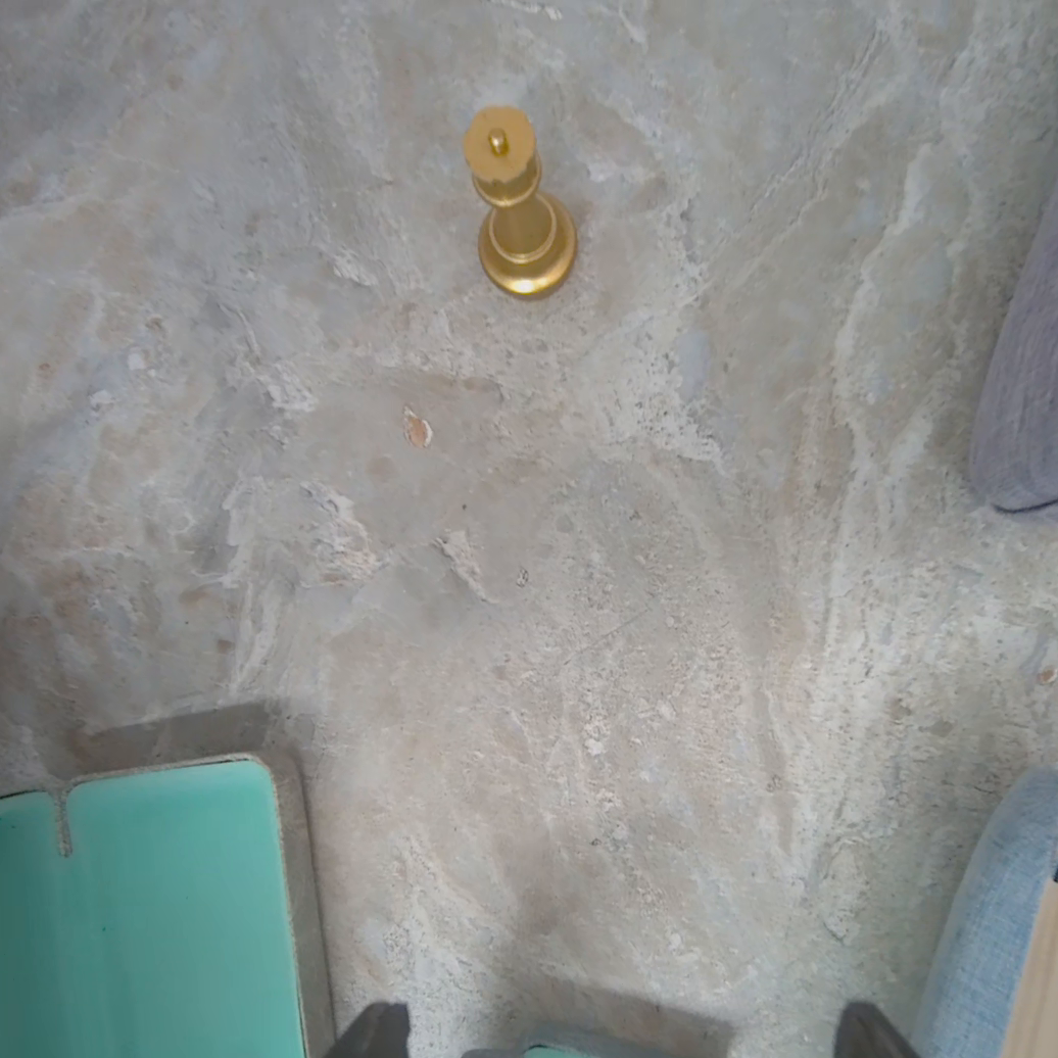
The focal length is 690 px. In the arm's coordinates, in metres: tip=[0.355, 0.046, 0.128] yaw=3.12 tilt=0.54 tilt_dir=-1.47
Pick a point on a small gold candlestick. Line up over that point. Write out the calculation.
Small gold candlestick: at (526, 243)
Spot straight below the gripper: (649, 841)
Error right in the image ≈ -0.035 m
Error up in the image ≈ 0.160 m
Image right, in the arm's axes = (cos(yaw), sin(yaw)) = (cos(3.12), sin(3.12)) = (-1.000, 0.022)
Image up, in the arm's axes = (-sin(yaw), cos(yaw)) = (-0.022, -1.000)
Move = error right × image right + error up × image up = -0.035 × (-1.000, 0.022) + 0.160 × (-0.022, -1.000) = (0.031, -0.161) m
New position = tip + move = (0.355, 0.046) + (0.031, -0.161) = (0.386, -0.115) m
Length of the move = √(0.031² + (-0.161)²) = 0.164 m
Lined up already (within 0.02 m)? 0.164 ≥ 0.02, so no
